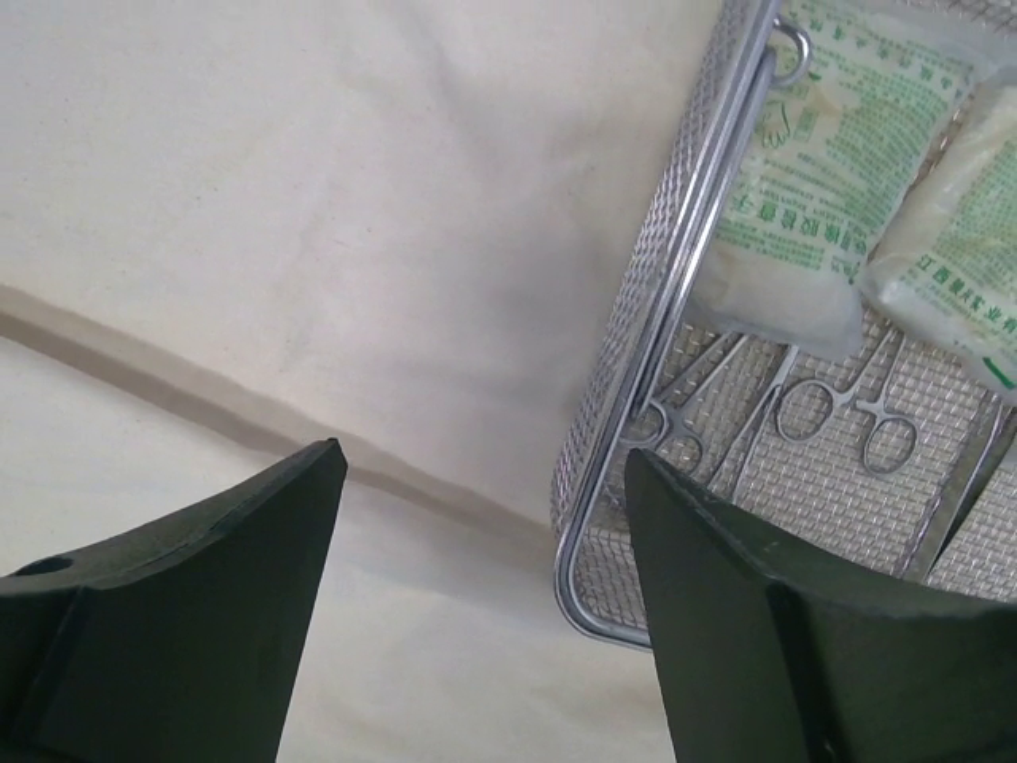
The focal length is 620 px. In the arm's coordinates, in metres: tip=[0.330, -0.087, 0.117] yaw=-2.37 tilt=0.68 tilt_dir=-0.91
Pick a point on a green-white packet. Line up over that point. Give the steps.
Green-white packet: at (842, 142)
Where the gripper would land: (470, 377)
Offset right in the picture ≈ 0.130 m
Offset up in the picture ≈ 0.088 m
Picture right, in the arm's axes = (cos(yaw), sin(yaw)) = (cos(-2.37), sin(-2.37)) = (-0.717, -0.697)
Picture up, in the arm's axes = (-sin(yaw), cos(yaw)) = (0.697, -0.717)
Move = offset right · picture right + offset up · picture up = 0.130 · (-0.717, -0.697) + 0.088 · (0.697, -0.717) = (-0.032, -0.154) m
New position = tip + move = (0.330, -0.087) + (-0.032, -0.154) = (0.298, -0.241) m
Length of the move = √((-0.032)² + (-0.154)²) = 0.157 m
Lined up to begin with (within 0.02 m)? 0.157 ≥ 0.02, so no
